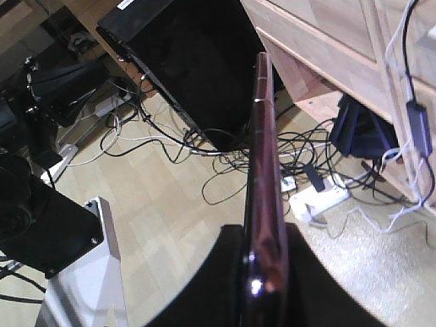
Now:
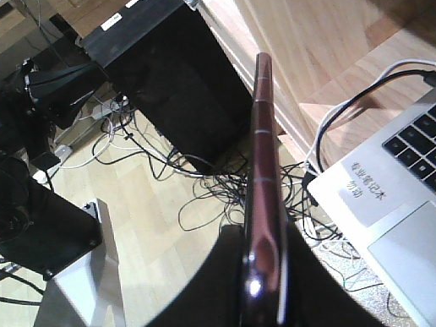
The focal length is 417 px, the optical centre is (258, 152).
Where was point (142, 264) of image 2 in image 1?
[171, 241]
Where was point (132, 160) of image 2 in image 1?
[144, 148]
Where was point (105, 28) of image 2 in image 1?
[122, 7]
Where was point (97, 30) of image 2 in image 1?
[113, 11]
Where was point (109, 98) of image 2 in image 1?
[111, 94]
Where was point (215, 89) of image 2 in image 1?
[232, 63]
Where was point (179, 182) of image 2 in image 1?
[197, 162]
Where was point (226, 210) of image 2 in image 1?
hidden
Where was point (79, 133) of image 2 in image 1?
[83, 132]
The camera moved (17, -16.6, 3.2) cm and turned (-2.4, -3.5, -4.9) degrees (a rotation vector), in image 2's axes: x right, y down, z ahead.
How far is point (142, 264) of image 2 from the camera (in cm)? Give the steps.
Match in image 1: (171, 241)
Lens distortion: small
Corrected for the turn = (171, 241) rotated by (2.4, 3.5, 4.9) degrees = (191, 216)
Shift in x = 191 - 142 = 49 px
Pixels from centre = 191 - 258 = -67 px
Depth = (focal length * move right - pixels from centre * move ahead) / shift = (417 * 17 - (-67) * 3.2) / 49 = (7089 - (-214.4)) / 49 = 7303.4 / 49 = 149.0 cm
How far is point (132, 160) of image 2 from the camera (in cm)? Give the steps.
Match in image 1: (144, 148)
Lens distortion: small
Corrected for the turn = (144, 148) rotated by (2.4, 3.5, 4.9) degrees = (172, 122)
Shift in x = 172 - 132 = 40 px
Pixels from centre = 172 - 258 = -86 px
Depth = (focal length * move right - pixels from centre * move ahead) / shift = (417 * 17 - (-86) * 3.2) / 40 = (7089 - (-275.2)) / 40 = 7364.2 / 40 = 184.1 cm
